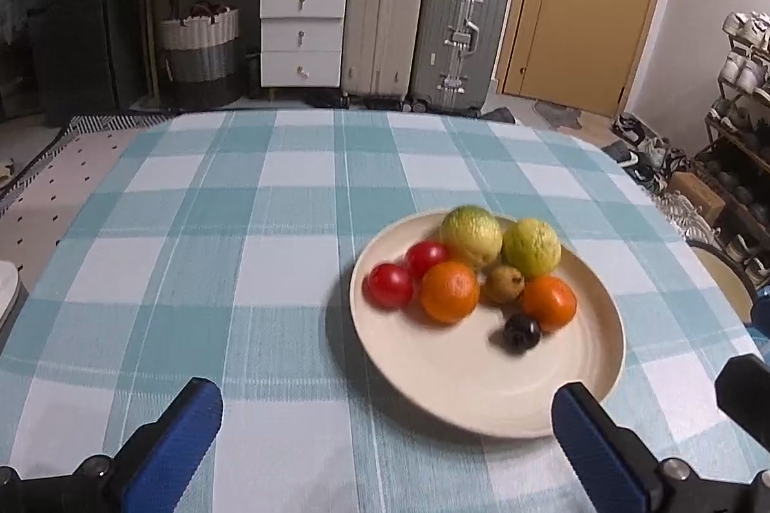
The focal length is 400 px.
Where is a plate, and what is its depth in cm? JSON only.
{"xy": [456, 371], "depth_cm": 24.2}
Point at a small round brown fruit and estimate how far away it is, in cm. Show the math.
Position in the image: (502, 286)
Edge pixels: (495, 302), (513, 267)
Apparent size = sqrt((513 - 495)^2 + (302 - 267)^2) = 39 px
Physical size: about 2.8 cm
Distance from the camera = focal length * physical size / apparent size = 400 * 2.8 / 39 = 28.7 cm
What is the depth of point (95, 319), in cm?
23.3
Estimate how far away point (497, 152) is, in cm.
48.2
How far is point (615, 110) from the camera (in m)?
2.170
